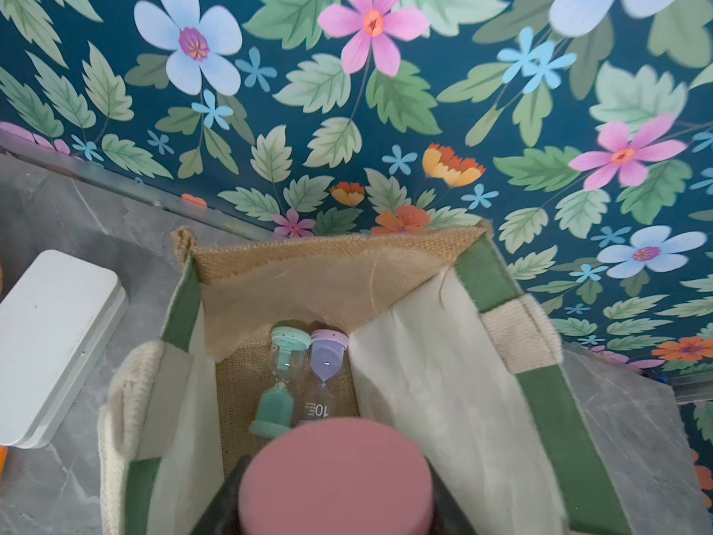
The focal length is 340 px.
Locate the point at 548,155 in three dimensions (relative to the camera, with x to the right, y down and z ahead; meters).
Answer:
(0.171, -0.094, 0.314)

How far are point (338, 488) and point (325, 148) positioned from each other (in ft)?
1.04

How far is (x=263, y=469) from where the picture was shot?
0.233ft

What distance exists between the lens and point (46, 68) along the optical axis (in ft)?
1.02

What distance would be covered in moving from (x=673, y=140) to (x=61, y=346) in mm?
519

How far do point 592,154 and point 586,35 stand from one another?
100 millimetres

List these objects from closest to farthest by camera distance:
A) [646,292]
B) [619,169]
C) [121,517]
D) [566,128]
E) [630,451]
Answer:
[121,517]
[566,128]
[619,169]
[646,292]
[630,451]

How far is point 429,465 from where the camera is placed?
0.08 meters

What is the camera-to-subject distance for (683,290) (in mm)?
432

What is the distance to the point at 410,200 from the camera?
37.9cm

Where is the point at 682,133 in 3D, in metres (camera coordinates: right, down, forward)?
(0.258, -0.099, 0.284)

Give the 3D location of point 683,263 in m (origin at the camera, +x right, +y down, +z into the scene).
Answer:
(0.365, -0.004, 0.394)

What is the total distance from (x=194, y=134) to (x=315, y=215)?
0.15m

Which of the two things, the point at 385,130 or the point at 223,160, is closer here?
the point at 385,130

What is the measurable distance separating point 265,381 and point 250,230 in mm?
188

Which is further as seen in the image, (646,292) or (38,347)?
(646,292)

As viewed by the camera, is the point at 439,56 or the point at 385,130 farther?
the point at 385,130

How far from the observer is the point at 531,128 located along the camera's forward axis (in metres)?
0.30

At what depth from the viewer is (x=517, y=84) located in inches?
10.71

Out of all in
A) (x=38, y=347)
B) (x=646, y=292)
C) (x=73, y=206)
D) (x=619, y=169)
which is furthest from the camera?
(x=646, y=292)

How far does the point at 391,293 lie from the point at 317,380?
0.500 ft

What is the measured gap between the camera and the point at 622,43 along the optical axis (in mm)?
243

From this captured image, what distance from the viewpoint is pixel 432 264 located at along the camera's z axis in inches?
9.09
